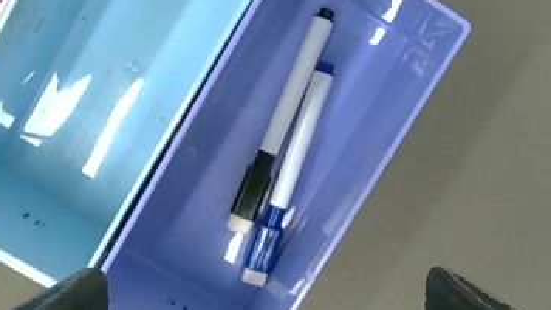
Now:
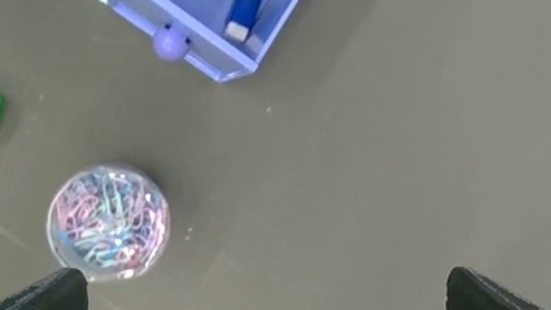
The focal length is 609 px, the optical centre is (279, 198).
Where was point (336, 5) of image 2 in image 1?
[378, 223]
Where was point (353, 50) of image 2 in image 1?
[400, 272]
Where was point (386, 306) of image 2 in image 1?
out of view
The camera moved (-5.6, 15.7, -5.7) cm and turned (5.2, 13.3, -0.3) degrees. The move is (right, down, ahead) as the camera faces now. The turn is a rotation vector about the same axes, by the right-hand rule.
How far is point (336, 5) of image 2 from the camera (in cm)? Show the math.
Same point in image 1: (378, 223)
Lens distortion: small
With the camera's turn undone = (378, 223) rotated by (-5.2, -13.3, 0.3) degrees = (236, 279)
Disparity in y = 279 - 5 = 274 px
Pixels from centre = 279 - 198 = 81 px
Depth = (focal length * move down - pixels from centre * move ahead) / disparity = (609 * 15.7 - 81 * (-5.7)) / 274 = (9561.3 - (-461.7)) / 274 = 10023 / 274 = 36.6 cm
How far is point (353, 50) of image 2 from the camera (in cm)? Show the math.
Same point in image 1: (400, 272)
Lens distortion: small
With the camera's turn undone = (400, 272) rotated by (-5.2, -13.3, 0.3) degrees = (257, 327)
Disparity in y = 327 - 50 = 277 px
Pixels from centre = 327 - 198 = 129 px
Depth = (focal length * move down - pixels from centre * move ahead) / disparity = (609 * 15.7 - 129 * (-5.7)) / 277 = (9561.3 - (-735.3)) / 277 = 10296.6 / 277 = 37.2 cm
